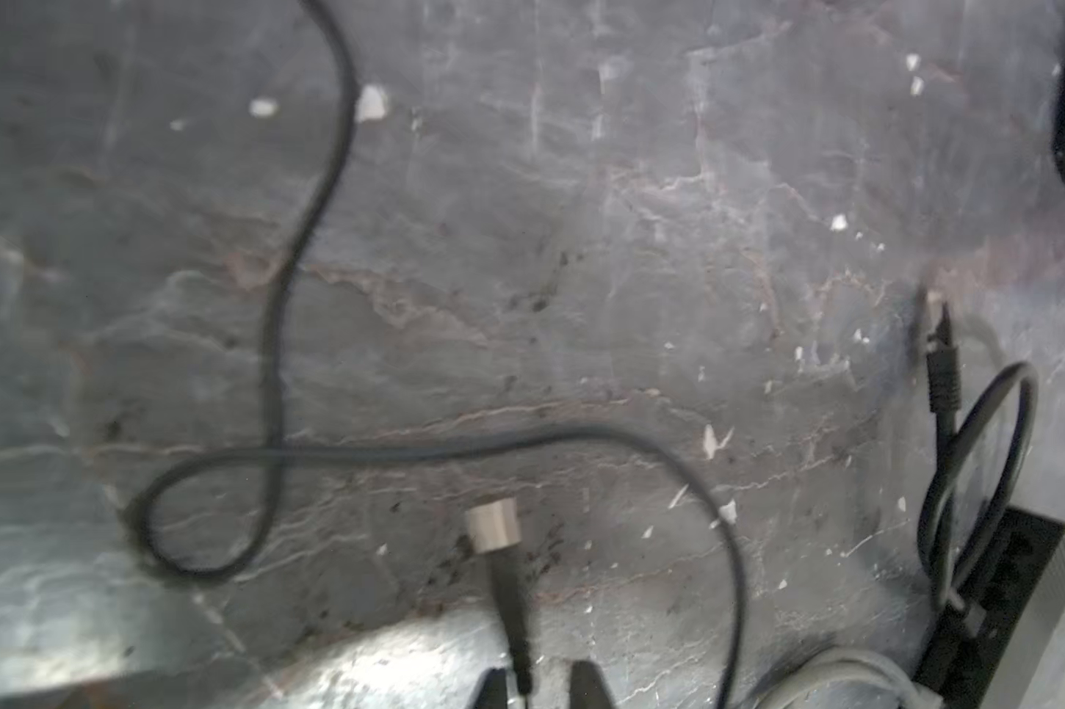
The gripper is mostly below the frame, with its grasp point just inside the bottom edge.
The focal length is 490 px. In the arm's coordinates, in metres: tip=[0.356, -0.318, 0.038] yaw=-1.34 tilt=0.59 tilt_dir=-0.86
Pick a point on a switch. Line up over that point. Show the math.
Switch: at (1056, 578)
Where the gripper would land: (479, 633)
Error right in the picture: about 0.297 m
Error up in the picture: about -0.056 m, ignoring height (the point only appears above the landing spot because of the viewpoint)
Picture right, in the arm's axes = (cos(yaw), sin(yaw)) = (cos(-1.34), sin(-1.34)) = (0.229, -0.973)
Picture up, in the arm's axes = (-sin(yaw), cos(yaw)) = (0.973, 0.229)
Move = error right * picture right + error up * picture up = 0.297 * (0.229, -0.973) + (-0.056) * (0.973, 0.229) = (0.014, -0.302) m
Goal = tip + move = (0.356, -0.318) + (0.014, -0.302) = (0.370, -0.620) m
Length of the move = sqrt(0.014^2 + (-0.302)^2) = 0.302 m
Lined up before moving (within 0.02 m)? 0.302 >= 0.02, so no
